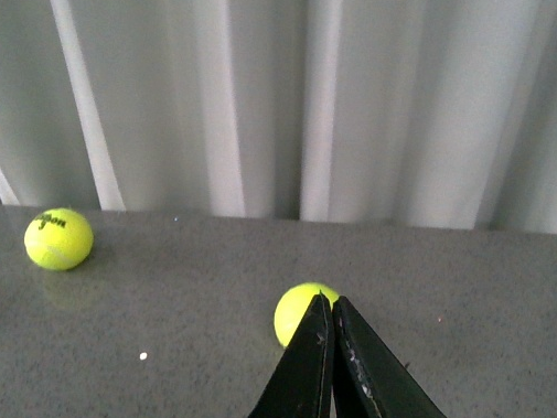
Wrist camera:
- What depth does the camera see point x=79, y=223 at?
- 0.507m
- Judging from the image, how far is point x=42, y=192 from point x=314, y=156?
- 0.397m
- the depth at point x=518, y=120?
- 0.538m
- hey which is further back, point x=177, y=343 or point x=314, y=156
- point x=314, y=156
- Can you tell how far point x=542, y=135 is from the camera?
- 0.551m
